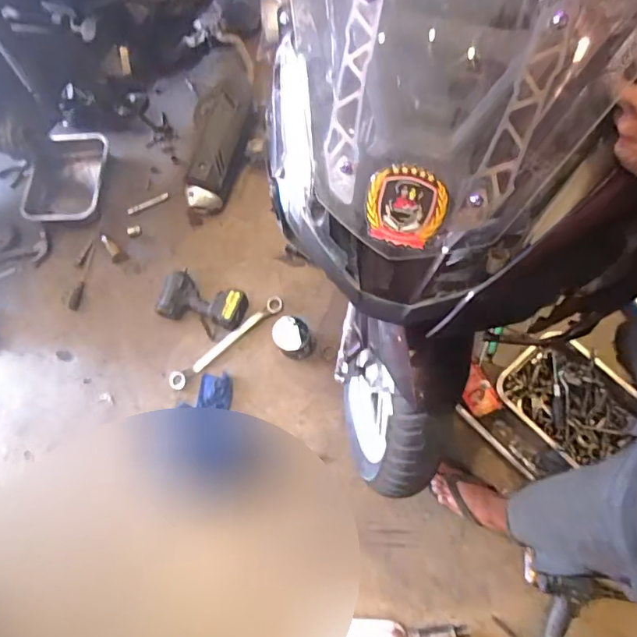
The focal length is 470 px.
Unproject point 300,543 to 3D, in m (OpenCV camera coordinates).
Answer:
(-0.048, 0.599, 1.246)

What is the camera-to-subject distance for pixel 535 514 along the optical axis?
2.297 feet

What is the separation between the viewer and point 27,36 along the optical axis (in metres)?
1.47

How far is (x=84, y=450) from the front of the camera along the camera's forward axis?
4.487ft

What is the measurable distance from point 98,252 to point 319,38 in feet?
4.57

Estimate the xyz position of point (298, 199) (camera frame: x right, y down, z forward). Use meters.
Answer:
(-0.026, -0.151, 0.606)

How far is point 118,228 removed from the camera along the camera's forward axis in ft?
5.67

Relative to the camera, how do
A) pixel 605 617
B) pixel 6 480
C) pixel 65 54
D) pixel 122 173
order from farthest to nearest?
1. pixel 122 173
2. pixel 65 54
3. pixel 6 480
4. pixel 605 617

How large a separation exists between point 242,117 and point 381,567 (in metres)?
1.55

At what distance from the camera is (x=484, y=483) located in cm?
120.7

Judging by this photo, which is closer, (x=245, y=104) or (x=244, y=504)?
(x=244, y=504)

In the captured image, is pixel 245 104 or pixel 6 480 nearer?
pixel 6 480

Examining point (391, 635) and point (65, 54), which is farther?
point (65, 54)

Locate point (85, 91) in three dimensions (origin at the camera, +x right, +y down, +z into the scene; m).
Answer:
(-0.949, -0.922, 1.934)

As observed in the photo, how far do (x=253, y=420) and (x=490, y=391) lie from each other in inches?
26.38

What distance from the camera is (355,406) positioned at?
1.24 metres

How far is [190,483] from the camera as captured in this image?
129.2cm

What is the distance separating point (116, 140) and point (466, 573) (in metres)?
1.94

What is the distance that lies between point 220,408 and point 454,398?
779 millimetres

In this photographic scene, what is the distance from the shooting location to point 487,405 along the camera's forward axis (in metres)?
1.32

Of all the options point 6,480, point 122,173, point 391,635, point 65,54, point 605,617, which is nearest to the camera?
point 391,635

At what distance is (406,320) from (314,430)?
31.12 inches

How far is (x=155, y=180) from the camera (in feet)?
6.25
